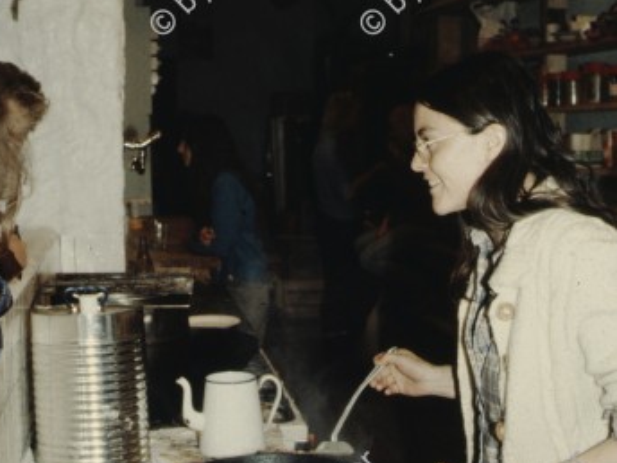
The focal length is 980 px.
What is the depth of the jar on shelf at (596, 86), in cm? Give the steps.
Edge pixels: (597, 62), (597, 104)
Real size ≈ 21.3 cm
Apparent size = 104 - 62 = 42 px
Distance = focal length × real size / apparent size = 980 × 21.3 / 42 = 497.0 cm
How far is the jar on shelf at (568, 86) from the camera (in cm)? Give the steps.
Edge pixels: (570, 71), (570, 107)
Real size ≈ 19.6 cm
Apparent size = 107 - 71 = 36 px
Distance = focal length × real size / apparent size = 980 × 19.6 / 36 = 533.6 cm
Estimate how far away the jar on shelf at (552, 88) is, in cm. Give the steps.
Edge pixels: (552, 72), (552, 108)
Real size ≈ 20.1 cm
Apparent size = 108 - 72 = 36 px
Distance = focal length × real size / apparent size = 980 × 20.1 / 36 = 547.2 cm
